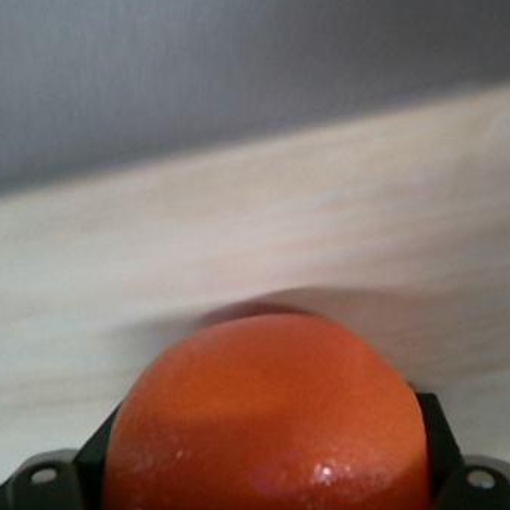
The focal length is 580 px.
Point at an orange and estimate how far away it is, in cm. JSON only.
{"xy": [269, 446], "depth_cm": 10.5}
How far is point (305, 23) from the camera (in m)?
0.138
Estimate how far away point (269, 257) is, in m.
0.149
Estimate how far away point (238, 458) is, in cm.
10.4
